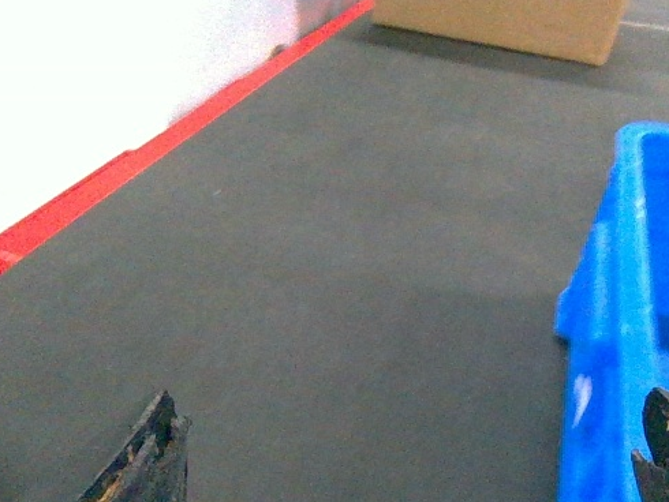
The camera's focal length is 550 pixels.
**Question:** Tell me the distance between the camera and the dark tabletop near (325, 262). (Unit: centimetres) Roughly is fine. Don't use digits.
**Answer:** Fifty-three centimetres.

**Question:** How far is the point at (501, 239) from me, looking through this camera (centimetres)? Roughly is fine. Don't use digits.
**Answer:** Fifty-six centimetres.

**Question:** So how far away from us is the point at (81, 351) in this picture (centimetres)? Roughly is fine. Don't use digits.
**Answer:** Forty-five centimetres.

